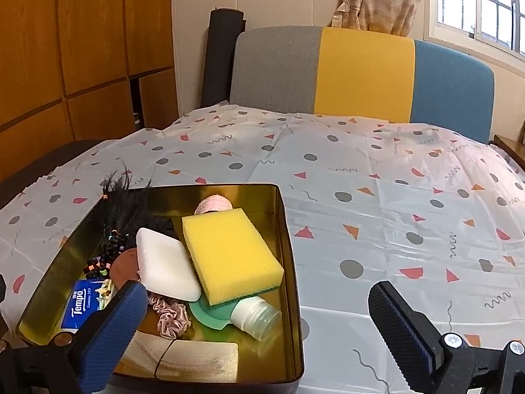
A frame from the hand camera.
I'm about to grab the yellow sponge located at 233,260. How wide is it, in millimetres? about 70 mm
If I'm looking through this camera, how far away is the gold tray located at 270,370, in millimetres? about 207 mm
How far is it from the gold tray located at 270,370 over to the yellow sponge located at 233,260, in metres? about 0.108 m
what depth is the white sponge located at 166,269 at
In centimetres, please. about 23.5 cm
